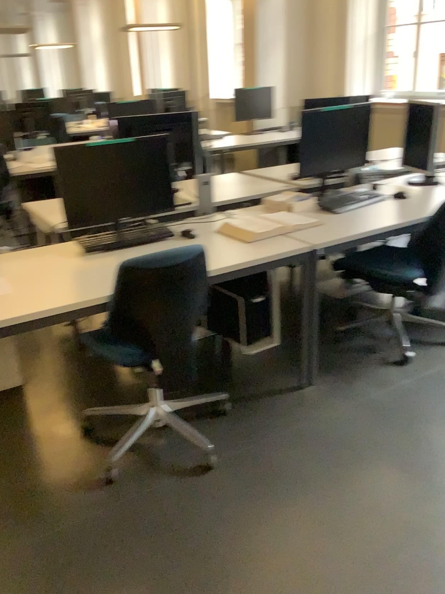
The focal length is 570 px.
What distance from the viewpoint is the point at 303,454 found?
2.30m

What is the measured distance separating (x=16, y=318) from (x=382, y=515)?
1420mm

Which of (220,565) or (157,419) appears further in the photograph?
(157,419)

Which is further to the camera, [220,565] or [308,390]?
[308,390]

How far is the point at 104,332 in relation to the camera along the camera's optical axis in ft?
7.00

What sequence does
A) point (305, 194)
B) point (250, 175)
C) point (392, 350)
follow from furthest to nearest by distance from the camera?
point (250, 175), point (305, 194), point (392, 350)

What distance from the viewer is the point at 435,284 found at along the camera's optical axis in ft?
10.9

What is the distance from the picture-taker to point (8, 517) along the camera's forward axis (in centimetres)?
201

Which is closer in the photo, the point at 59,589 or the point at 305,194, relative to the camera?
the point at 59,589

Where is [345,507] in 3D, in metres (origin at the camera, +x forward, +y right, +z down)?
(2.01, 0.44, 0.75)

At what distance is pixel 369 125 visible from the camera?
3.26 metres

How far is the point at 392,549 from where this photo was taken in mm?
1831

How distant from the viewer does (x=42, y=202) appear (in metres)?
2.77

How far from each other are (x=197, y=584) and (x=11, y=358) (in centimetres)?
163

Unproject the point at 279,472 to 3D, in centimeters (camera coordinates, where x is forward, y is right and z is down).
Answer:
(219, 22, 68)

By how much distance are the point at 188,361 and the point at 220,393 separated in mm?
381

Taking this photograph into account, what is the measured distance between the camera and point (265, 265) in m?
2.34

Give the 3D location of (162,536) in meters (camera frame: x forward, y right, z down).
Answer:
(1.91, -0.20, 0.81)

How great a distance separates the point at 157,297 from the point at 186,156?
1.77 m

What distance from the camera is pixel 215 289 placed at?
2.84 m

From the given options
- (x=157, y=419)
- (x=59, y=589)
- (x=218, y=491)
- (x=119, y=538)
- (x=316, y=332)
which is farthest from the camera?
(x=316, y=332)

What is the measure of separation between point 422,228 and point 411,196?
53cm

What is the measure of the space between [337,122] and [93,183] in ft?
4.63
